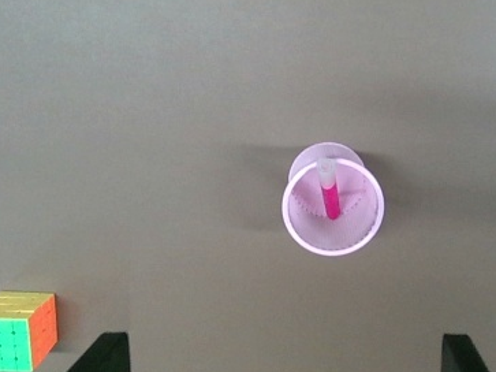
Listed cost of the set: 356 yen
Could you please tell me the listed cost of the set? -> 356 yen
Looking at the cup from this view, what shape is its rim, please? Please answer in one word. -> Round
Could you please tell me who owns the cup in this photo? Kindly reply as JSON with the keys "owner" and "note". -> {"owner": null, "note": "The photo can't show who owns the cup."}
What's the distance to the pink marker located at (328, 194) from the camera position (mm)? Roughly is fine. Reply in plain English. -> Measured from the camera, the pink marker located at (328, 194) is 499 mm away.
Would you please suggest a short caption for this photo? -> Cup and puzzle cube on grey
